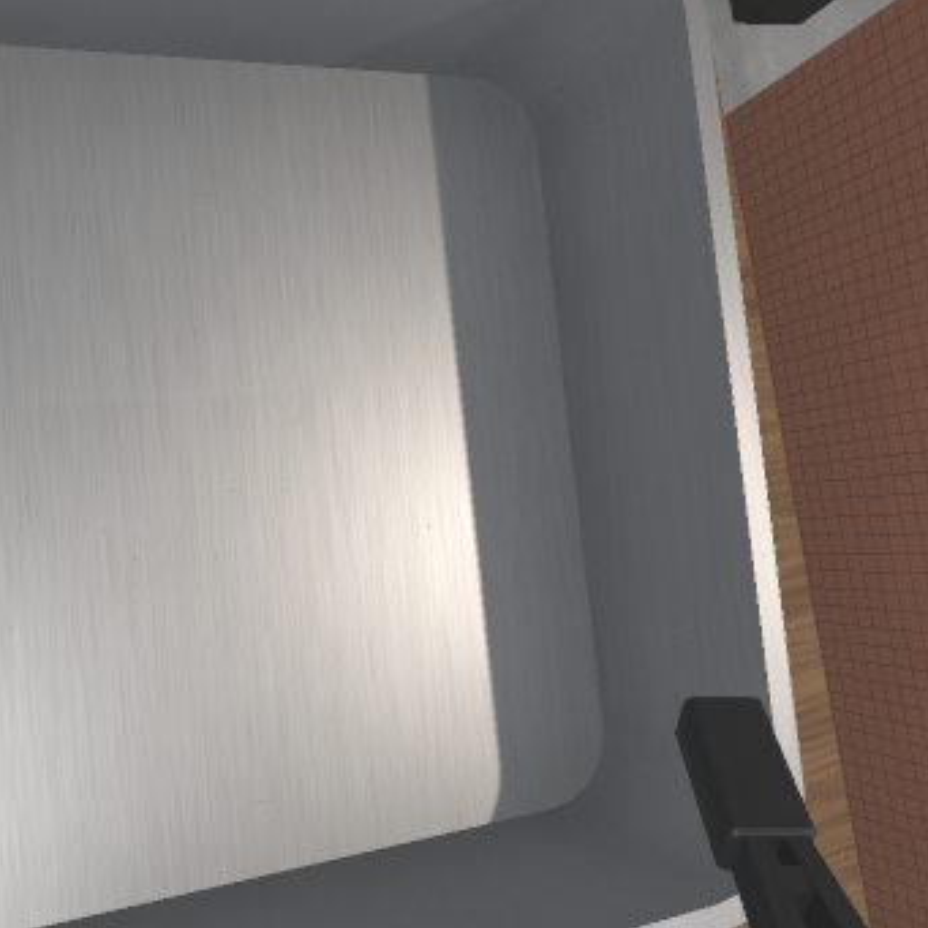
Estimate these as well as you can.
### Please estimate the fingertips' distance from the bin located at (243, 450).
5.8 inches.

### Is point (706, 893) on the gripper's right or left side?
Right.

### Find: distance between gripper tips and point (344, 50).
8.3 inches.

